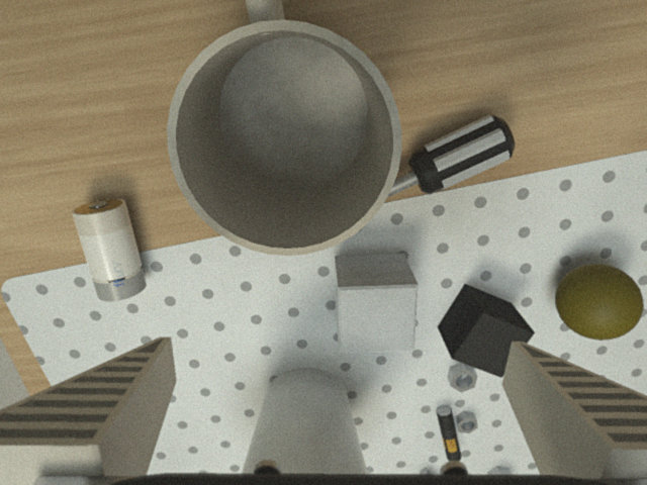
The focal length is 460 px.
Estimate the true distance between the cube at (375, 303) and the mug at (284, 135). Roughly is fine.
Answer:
Between the cube at (375, 303) and the mug at (284, 135), the distance is 10 cm.
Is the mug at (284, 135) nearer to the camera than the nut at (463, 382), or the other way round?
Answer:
Of the nut at (463, 382) and the mug at (284, 135), nearest the camera position is the mug.
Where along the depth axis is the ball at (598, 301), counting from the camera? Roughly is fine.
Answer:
The ball at (598, 301) is at a depth of 24 cm.
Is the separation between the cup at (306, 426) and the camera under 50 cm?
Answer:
yes
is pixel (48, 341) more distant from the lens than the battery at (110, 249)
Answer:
yes
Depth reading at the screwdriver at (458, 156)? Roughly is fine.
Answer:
The distance from the camera to the screwdriver at (458, 156) is 22 cm.
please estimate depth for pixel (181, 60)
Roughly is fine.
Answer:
The depth at pixel (181, 60) is 22 cm.
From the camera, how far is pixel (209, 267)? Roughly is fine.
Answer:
From the lens, pixel (209, 267) is about 27 cm away.
